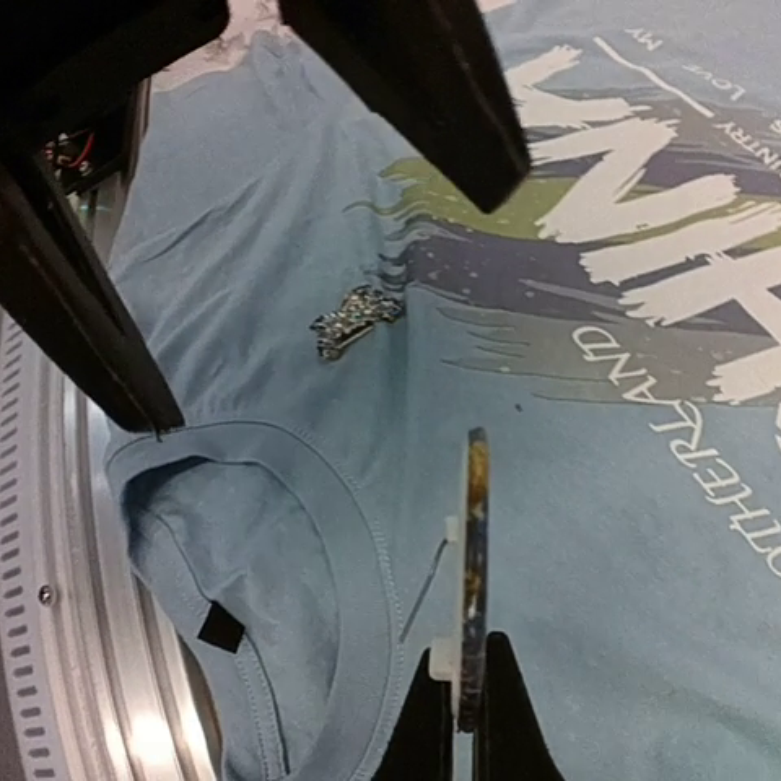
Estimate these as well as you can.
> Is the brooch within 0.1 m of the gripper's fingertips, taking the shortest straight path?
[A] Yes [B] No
B
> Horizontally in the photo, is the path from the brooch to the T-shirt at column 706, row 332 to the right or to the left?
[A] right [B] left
A
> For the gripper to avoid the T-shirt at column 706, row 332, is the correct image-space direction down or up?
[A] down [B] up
A
